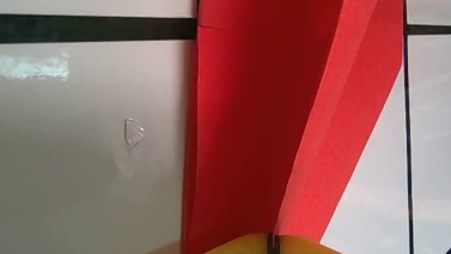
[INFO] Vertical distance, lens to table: 6.6 cm
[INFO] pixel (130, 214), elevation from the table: 0.0 cm
